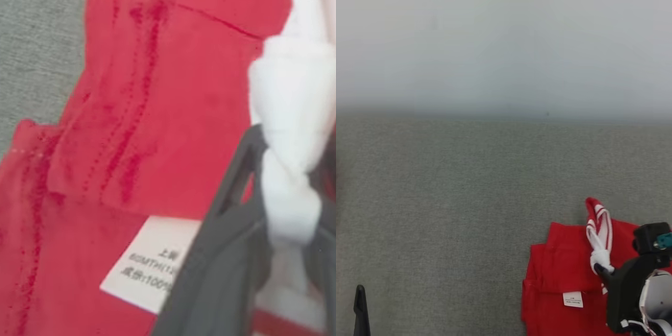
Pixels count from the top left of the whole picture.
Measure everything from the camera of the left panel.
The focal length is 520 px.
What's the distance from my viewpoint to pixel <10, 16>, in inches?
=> 8.7 in
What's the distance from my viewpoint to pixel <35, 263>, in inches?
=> 7.1 in
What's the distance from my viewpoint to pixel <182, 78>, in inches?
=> 6.2 in
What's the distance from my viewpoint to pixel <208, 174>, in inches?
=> 5.8 in
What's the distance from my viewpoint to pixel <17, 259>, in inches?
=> 7.3 in
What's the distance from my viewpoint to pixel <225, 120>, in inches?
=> 5.8 in
